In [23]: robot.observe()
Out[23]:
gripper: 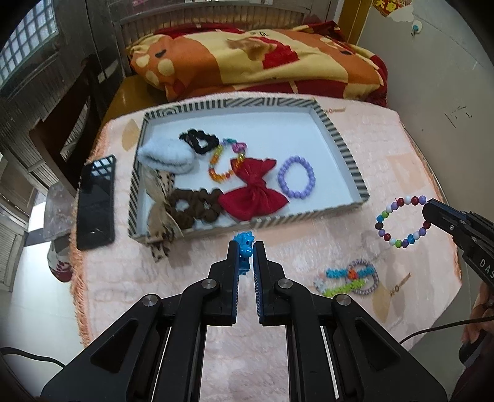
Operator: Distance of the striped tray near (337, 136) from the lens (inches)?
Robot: Approx. 11.5 in.
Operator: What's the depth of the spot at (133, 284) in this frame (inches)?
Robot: Approx. 7.7 in.
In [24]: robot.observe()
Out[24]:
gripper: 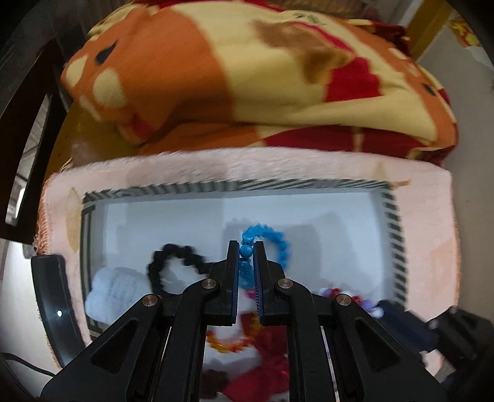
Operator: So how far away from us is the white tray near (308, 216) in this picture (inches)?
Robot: Approx. 7.4 in.
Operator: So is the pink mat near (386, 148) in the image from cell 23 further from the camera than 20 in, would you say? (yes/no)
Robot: No.
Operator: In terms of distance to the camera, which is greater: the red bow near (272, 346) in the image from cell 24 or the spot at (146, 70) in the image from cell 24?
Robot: The red bow near (272, 346) in the image from cell 24.
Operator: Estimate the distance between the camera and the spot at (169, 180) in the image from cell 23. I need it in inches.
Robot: Approx. 9.8 in.
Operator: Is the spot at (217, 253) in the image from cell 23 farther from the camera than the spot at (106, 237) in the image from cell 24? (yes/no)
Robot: Yes.
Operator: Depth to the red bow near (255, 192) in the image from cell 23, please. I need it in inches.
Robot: Approx. 9.5 in.
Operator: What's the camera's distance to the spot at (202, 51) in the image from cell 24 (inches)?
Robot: Approx. 4.1 in.
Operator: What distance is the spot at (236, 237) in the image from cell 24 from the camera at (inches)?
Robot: Approx. 6.8 in.
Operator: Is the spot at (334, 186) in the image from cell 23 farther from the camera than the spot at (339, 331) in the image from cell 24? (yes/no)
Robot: Yes.
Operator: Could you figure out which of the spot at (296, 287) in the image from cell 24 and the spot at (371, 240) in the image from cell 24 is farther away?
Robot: The spot at (371, 240) in the image from cell 24.
